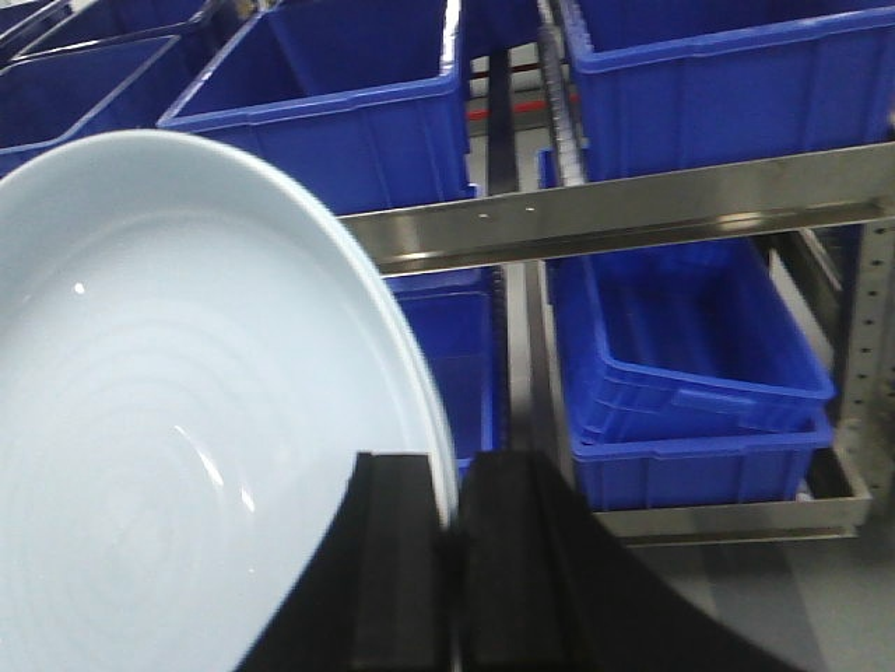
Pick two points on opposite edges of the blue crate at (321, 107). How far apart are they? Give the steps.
Physical size: about 37.1 cm
Edges: (159, 121), (462, 96)
Apparent size = sqrt((462 - 159)^2 + (121 - 96)^2) = 304 px
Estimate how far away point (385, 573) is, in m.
0.086
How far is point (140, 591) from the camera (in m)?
0.164
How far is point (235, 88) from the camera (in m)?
1.084
